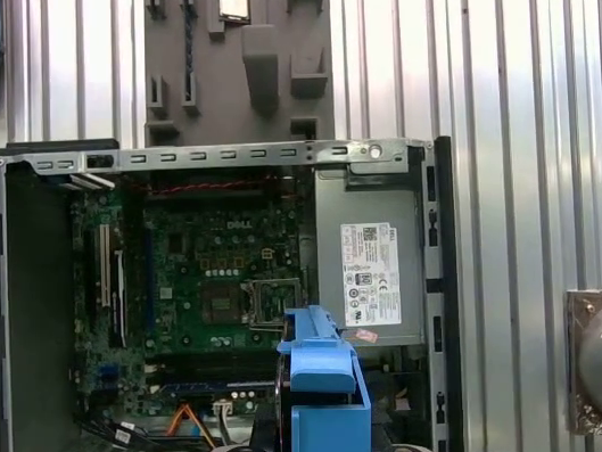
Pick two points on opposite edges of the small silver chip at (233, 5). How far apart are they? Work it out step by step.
Real size ≈ 3.1 cm
Endpoints: (220, 5), (248, 5)
Apparent size = 248 − 220 = 28 px
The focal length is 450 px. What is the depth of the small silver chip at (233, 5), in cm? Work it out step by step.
Distance = focal length × real size ÷ apparent size = 450 × 3.1 ÷ 28 = 49.8 cm
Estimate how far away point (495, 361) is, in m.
0.505
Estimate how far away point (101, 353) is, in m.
0.478
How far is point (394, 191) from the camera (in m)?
0.347
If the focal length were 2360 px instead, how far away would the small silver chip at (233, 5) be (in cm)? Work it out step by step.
Distance = focal length × real size ÷ apparent size = 2360 × 3.1 ÷ 28 = 261.3 cm
